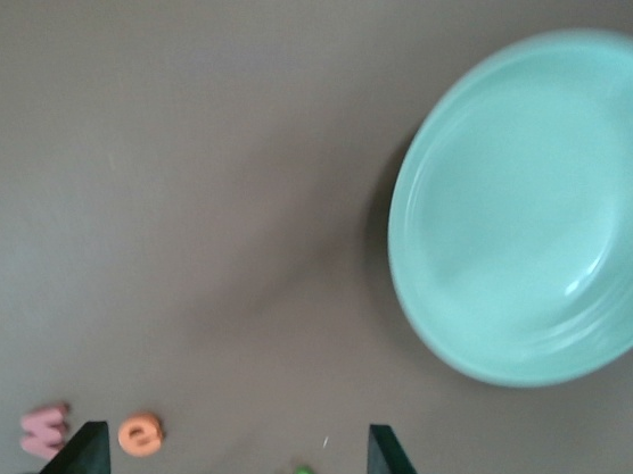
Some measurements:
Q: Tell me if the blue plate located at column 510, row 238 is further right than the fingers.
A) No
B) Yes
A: B
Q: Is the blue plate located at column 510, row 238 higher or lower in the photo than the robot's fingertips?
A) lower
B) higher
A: B
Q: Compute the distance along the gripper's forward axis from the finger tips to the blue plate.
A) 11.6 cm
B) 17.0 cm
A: A
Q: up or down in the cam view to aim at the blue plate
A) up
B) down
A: A
